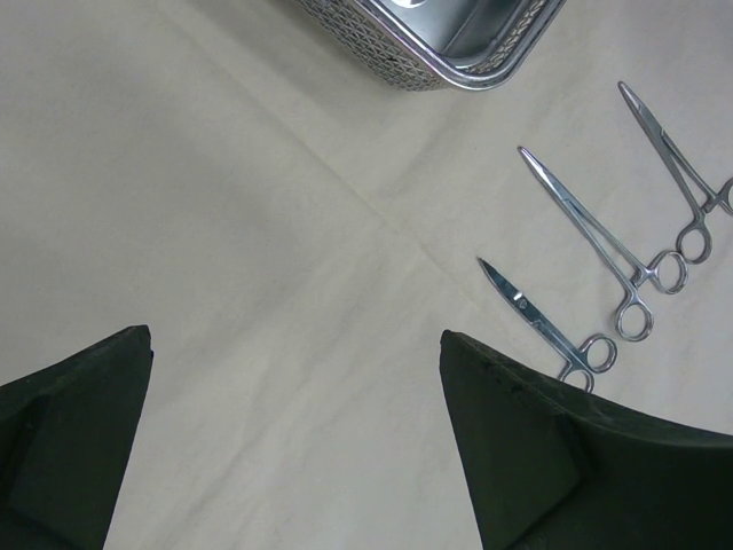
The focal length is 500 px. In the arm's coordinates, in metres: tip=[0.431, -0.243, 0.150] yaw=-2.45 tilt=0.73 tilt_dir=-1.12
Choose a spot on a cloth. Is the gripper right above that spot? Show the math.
Cloth: at (108, 165)
Going straight down, the gripper lands at: (249, 274)
Offset right in the picture ≈ -0.069 m
Offset up in the picture ≈ 0.057 m
Picture right, in the arm's axes = (cos(yaw), sin(yaw)) = (cos(-2.45), sin(-2.45)) = (-0.770, -0.638)
Picture up, in the arm's axes = (-sin(yaw), cos(yaw)) = (0.638, -0.770)
Move = offset right × picture right + offset up × picture up = -0.069 × (-0.770, -0.638) + 0.057 × (0.638, -0.770) = (0.089, 0.000) m
New position = tip + move = (0.431, -0.243) + (0.089, 0.000) = (0.520, -0.243) m
Distance to move = √(0.089² + 0.000²) = 0.089 m
Lined up (within 0.02 m)? 0.089 ≥ 0.02, so no
